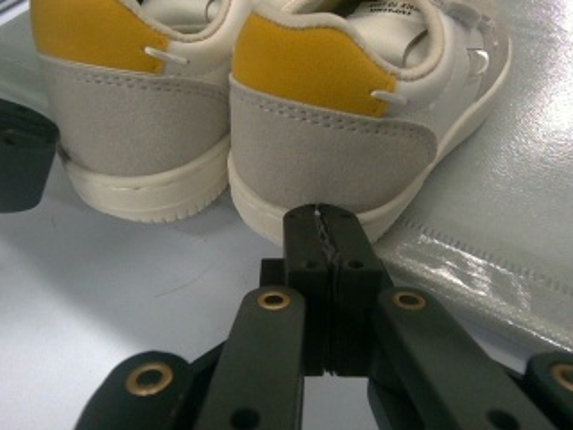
Prompt: Any idea how far the surface at (362,210) is from the surface at (273,215)?
(1) 2.3 centimeters
(2) 1.2 centimeters
Response: (1)

Prompt: For this image, determine the depth of the surface at (273,215).
(1) 10.2 centimeters
(2) 6.7 centimeters
Response: (1)

Prompt: I'm trying to tell which is farther from the camera, the surface at (282,194) or the surface at (473,122).
(1) the surface at (473,122)
(2) the surface at (282,194)
Response: (1)

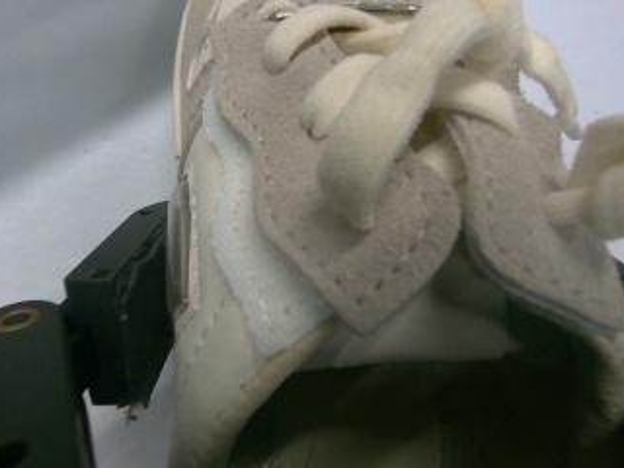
Prompt: Any idea how far the surface at (123,248) is from the surface at (227,326)?
(1) 16.1 centimeters
(2) 33.2 centimeters
(3) 3.8 centimeters
(4) 7.8 centimeters
Response: (3)

Prompt: For this image, determine the depth of the surface at (51,201).
(1) 11.2 centimeters
(2) 16.1 centimeters
(3) 23.3 centimeters
(4) 33.6 centimeters
Response: (1)

Prompt: I'm trying to tell which is farther from the camera, the surface at (137,137) or the surface at (123,248).
(1) the surface at (137,137)
(2) the surface at (123,248)
Response: (1)

